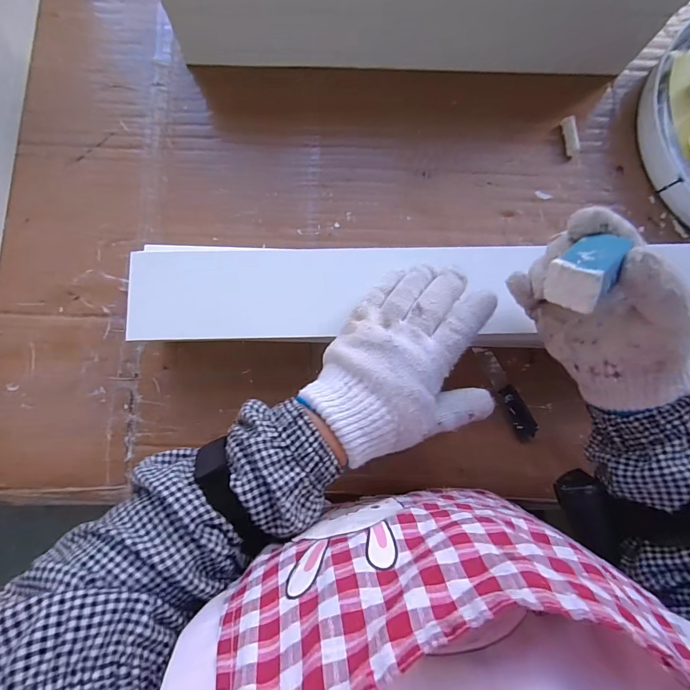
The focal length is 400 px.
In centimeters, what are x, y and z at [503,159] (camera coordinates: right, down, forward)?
(18.3, -21.3, 45.6)

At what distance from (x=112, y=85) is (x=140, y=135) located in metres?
0.070

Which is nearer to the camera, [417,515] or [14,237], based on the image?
[417,515]

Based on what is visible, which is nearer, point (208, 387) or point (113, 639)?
point (113, 639)

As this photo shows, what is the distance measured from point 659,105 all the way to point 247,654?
2.096 ft

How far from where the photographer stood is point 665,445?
274 mm

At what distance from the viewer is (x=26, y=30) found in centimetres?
45.0

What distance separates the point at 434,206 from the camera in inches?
17.58

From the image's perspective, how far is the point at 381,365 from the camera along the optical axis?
276 millimetres

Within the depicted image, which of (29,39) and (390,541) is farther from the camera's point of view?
(29,39)

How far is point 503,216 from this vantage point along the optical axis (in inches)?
17.77

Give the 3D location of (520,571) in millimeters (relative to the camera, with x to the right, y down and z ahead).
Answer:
(75, 97, 169)

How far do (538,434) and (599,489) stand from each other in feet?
0.351

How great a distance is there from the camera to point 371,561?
20.2 cm

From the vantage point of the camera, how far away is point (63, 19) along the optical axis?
46.7 centimetres

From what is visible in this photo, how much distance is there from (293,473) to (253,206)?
311 mm

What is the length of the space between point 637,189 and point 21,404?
0.723 meters

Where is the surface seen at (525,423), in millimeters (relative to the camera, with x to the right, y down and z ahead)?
(188, 82, 412)

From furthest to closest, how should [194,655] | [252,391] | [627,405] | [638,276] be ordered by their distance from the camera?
[252,391] > [627,405] > [638,276] > [194,655]

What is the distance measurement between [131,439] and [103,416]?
3.7 cm

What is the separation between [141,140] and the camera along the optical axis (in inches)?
17.80

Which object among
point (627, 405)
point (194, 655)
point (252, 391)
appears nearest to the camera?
point (194, 655)

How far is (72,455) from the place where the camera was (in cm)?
40.3
